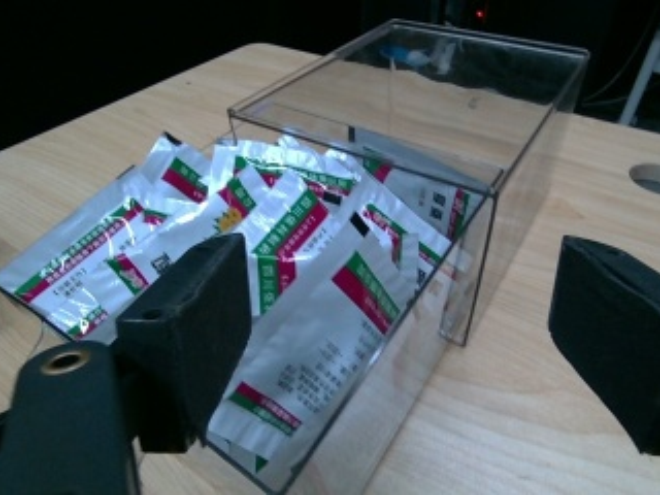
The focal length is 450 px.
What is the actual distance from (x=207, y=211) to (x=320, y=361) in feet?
0.25

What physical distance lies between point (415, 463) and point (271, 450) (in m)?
0.09

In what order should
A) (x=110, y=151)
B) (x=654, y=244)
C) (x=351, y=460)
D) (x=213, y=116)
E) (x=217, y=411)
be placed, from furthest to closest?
(x=213, y=116) > (x=110, y=151) > (x=654, y=244) > (x=351, y=460) > (x=217, y=411)

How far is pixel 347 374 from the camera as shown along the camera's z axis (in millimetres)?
166

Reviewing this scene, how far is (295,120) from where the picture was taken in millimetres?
252

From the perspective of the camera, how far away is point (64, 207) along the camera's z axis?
390 mm

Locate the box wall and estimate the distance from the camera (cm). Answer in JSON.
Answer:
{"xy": [506, 124], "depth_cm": 34.5}

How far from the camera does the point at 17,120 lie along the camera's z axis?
0.98 metres

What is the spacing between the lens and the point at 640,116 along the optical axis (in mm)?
1701

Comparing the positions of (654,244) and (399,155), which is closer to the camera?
(399,155)

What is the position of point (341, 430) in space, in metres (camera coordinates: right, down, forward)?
(0.004, 0.061, 0.148)

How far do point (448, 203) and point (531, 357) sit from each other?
104mm

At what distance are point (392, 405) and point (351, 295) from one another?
0.198 feet

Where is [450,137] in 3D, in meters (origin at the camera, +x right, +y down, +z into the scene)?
(0.105, -0.096, 0.382)

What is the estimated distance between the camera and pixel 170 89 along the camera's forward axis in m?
0.56

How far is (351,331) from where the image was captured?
163 millimetres

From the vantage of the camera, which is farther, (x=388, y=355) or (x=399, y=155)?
(x=399, y=155)

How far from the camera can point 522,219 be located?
281 mm
